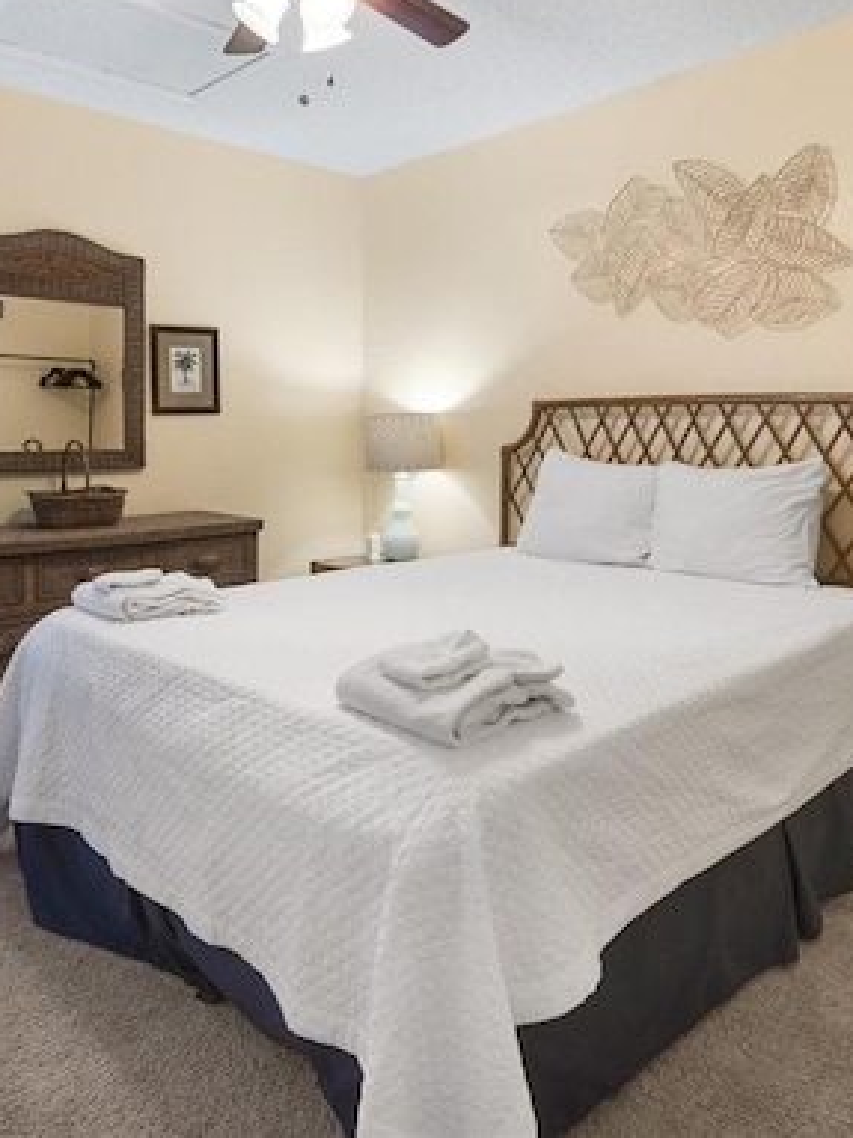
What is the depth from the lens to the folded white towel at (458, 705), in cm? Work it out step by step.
Opposite edges: (337, 698), (573, 704)
Real span across the view ≈ 38.6 cm
Apparent span = sqrt((573 - 337)^2 + (704 - 698)^2) = 236 px
Focal length ≈ 880 px
Distance = focal length * real span / apparent span = 880 * 38.6 / 236 = 143.9 cm
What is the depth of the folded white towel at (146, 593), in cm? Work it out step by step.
Opposite edges: (71, 604), (220, 589)
Real span across the view ≈ 38.6 cm
Apparent span = sqrt((220 - 71)^2 + (604 - 589)^2) = 150 px
Distance = focal length * real span / apparent span = 880 * 38.6 / 150 = 226.5 cm
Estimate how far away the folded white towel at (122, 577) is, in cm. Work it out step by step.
Opposite edges: (90, 582), (165, 575)
Real span across the view ≈ 19.7 cm
Apparent span = sqrt((165 - 90)^2 + (582 - 575)^2) = 75 px
Distance = focal length * real span / apparent span = 880 * 19.7 / 75 = 231.1 cm
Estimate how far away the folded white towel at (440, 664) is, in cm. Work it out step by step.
Opposite edges: (382, 675), (490, 644)
Real span across the view ≈ 19.0 cm
Apparent span = sqrt((490 - 382)^2 + (675 - 644)^2) = 112 px
Distance = focal length * real span / apparent span = 880 * 19.0 / 112 = 149.3 cm
